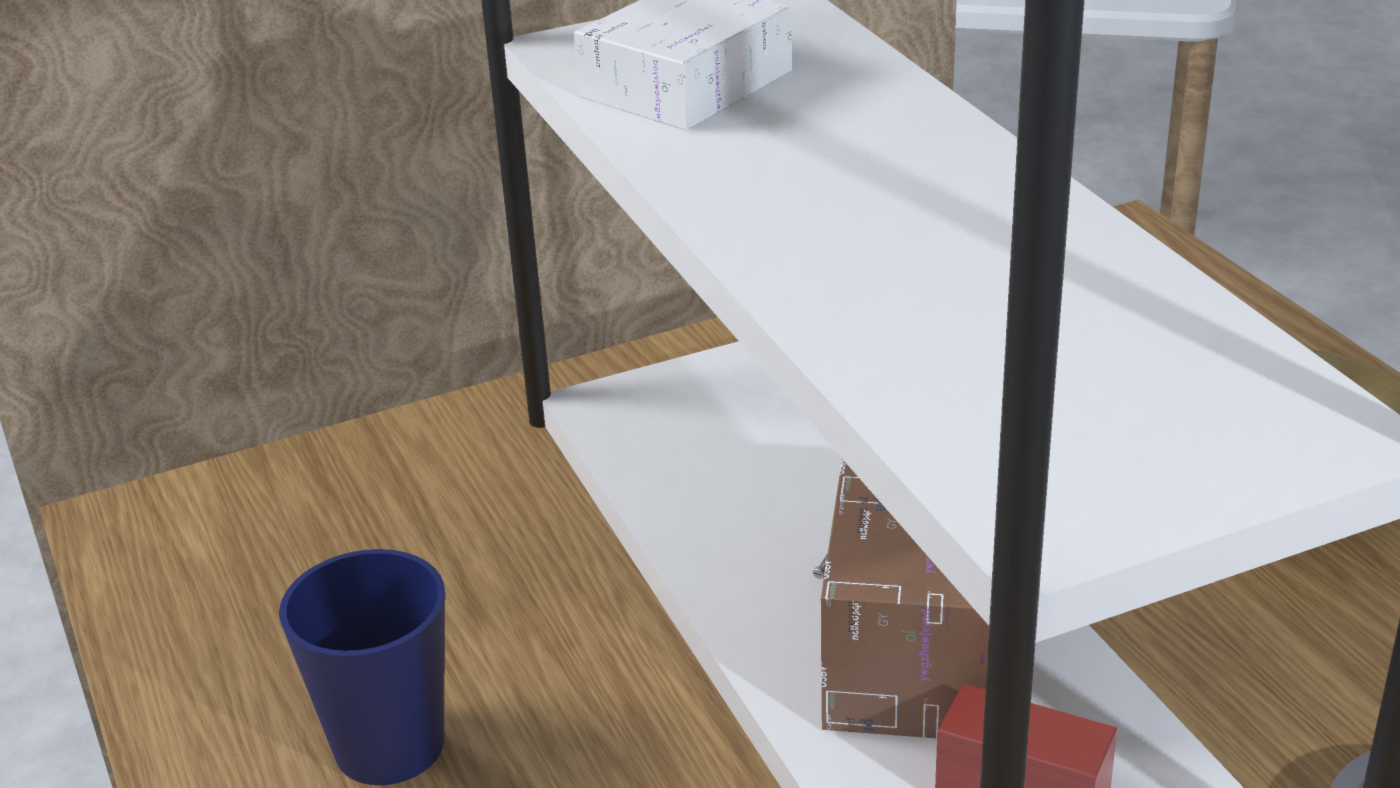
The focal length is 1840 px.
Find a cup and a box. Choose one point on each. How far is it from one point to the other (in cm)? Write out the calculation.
Cup: at (379, 685), depth ≈ 75.4 cm
Box: at (683, 56), depth ≈ 79.1 cm
Gap in the image plane ≈ 29.2 cm
Depth gap = 79.1 − 75.4 = 3.7 cm
Total distance = √(gap in the image plane² + depth gap²) = √(29.2² + 3.7²) = 29.4 cm
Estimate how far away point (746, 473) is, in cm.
94.4
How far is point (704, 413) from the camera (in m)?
0.99
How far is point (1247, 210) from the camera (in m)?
2.52
